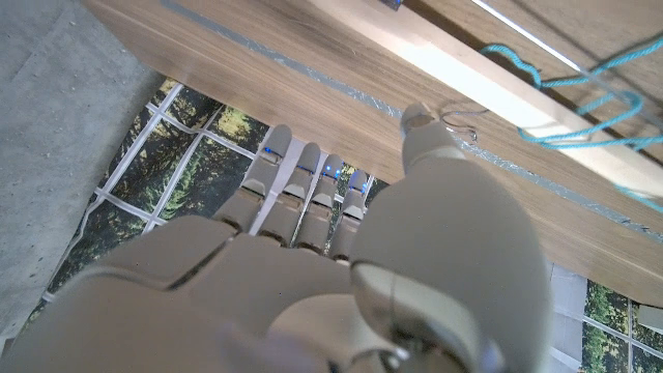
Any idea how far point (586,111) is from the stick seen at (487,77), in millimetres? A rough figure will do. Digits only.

85

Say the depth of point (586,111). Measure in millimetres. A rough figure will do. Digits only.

188

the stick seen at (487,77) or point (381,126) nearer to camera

stick seen at (487,77)

